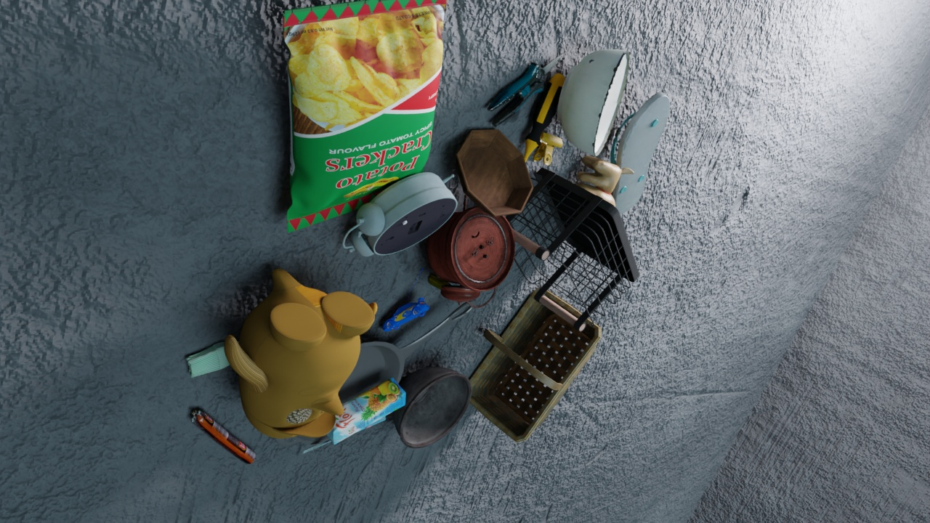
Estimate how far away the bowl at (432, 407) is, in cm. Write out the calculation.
Edge pixels: (427, 367), (427, 446)
Physical size across the line of sight ≈ 12.9 cm
Size in the image = 446 - 367 = 79 px
Focal length ≈ 670 px
Depth = focal length · physical size / size in the image = 670 · 12.9 / 79 = 109.4 cm
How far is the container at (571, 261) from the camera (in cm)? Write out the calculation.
Edge pixels: (509, 217), (619, 296)
Physical size across the line of sight ≈ 21.6 cm
Size in the image = √((619 - 509)² + (296 - 217)²) = 135 px
Depth = focal length · physical size / size in the image = 670 · 21.6 / 135 = 107.2 cm
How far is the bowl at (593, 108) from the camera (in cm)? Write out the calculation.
Edge pixels: (622, 49), (586, 153)
Physical size across the line of sight ≈ 16.0 cm
Size in the image = √((622 - 586)² + (153 - 49)²) = 110 px
Depth = focal length · physical size / size in the image = 670 · 16.0 / 110 = 97.5 cm
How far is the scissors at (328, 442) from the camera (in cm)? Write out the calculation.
Edge pixels: (301, 450), (380, 423)
Physical size across the line of sight ≈ 12.4 cm
Size in the image = √((380 - 301)² + (450 - 423)²) = 83 px
Depth = focal length · physical size / size in the image = 670 · 12.4 / 83 = 100.1 cm
